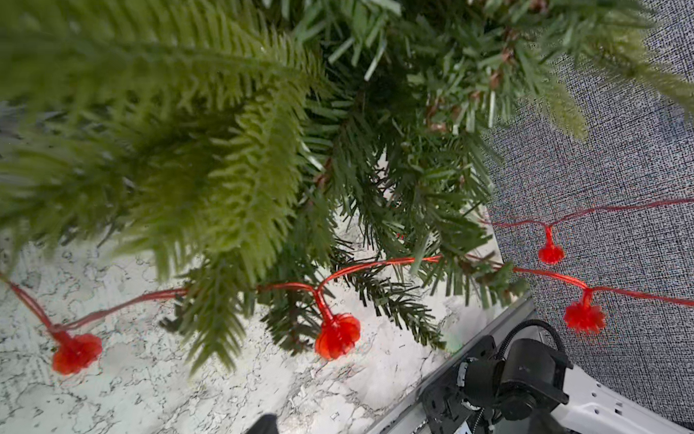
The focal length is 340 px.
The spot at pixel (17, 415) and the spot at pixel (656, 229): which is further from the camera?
the spot at pixel (656, 229)
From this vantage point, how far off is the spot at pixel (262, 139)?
roughly 3.8 inches
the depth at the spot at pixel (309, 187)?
roughly 5.6 inches
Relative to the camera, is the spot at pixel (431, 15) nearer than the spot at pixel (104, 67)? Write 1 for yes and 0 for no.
0
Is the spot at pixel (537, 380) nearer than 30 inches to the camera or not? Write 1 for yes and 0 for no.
1
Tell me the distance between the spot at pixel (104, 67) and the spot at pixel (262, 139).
roughly 1.3 inches
